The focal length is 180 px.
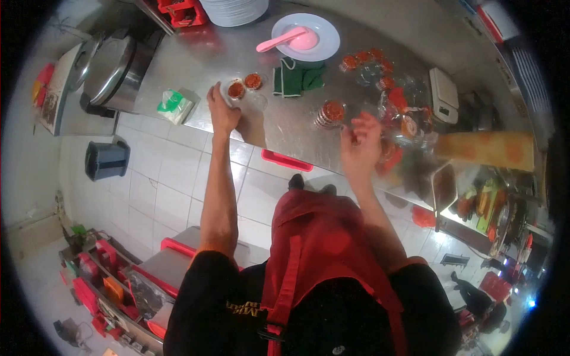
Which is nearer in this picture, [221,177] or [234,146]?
[221,177]

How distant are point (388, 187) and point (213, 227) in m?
0.563

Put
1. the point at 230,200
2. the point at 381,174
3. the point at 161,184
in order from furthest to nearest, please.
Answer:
the point at 161,184, the point at 381,174, the point at 230,200

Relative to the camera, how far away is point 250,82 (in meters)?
0.494

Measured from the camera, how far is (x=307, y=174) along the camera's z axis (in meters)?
1.431

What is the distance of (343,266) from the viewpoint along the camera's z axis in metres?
0.259

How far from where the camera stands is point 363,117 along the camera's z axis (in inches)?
12.67

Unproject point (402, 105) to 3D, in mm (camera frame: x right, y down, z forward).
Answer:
(424, -255, 500)

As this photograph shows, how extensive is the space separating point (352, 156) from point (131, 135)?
1.973m

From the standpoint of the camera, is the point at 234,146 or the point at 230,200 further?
the point at 234,146

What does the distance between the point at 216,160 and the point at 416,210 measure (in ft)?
4.821

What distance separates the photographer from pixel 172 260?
839 millimetres

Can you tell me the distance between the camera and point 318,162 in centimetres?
54.4

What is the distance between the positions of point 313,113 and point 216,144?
303 millimetres

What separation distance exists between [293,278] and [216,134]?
34.7cm

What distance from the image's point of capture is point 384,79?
0.484 meters

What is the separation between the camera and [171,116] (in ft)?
1.624

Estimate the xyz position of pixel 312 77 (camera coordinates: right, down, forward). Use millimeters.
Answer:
(95, -313, 496)

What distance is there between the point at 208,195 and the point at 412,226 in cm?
214.0

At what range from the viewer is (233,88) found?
1.649ft

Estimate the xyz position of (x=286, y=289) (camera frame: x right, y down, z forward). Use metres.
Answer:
(0.007, 0.161, 0.234)

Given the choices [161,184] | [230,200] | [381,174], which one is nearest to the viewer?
[230,200]
